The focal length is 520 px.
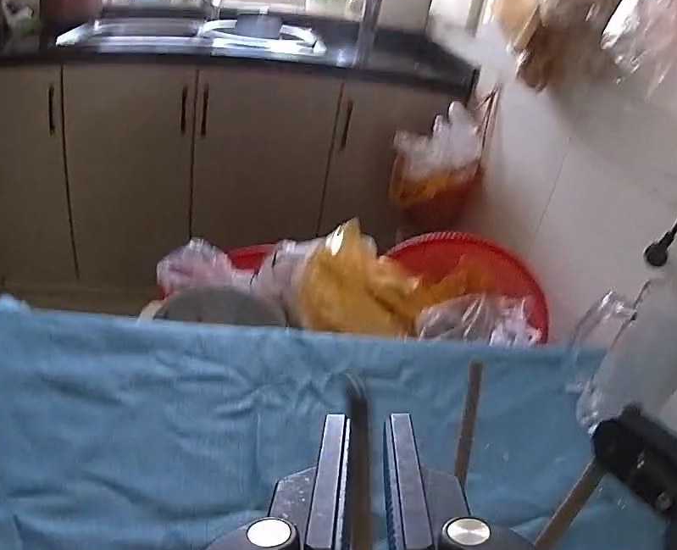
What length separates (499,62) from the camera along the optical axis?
1.148m

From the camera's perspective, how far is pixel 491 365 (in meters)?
0.511

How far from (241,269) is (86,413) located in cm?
51.9

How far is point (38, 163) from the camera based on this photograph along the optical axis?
4.144ft

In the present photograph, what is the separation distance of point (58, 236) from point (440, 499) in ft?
5.199

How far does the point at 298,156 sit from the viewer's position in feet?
4.474

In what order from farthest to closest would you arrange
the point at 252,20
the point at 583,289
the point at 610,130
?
1. the point at 252,20
2. the point at 583,289
3. the point at 610,130

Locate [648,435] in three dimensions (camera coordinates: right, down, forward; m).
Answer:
(0.099, 0.051, 0.140)

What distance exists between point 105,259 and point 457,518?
1.579 metres

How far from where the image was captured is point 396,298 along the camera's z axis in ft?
2.754

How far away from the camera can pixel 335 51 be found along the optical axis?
4.467 feet

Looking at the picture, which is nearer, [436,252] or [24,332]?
[24,332]

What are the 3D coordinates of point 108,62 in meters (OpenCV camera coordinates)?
(-0.583, -0.535, 1.142)

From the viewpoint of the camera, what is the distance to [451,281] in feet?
2.990

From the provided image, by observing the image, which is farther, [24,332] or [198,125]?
[198,125]

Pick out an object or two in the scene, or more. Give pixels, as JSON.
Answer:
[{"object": "dark-tipped chopstick", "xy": [361, 494]}]

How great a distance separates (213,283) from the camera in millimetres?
830

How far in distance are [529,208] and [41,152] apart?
4.091ft
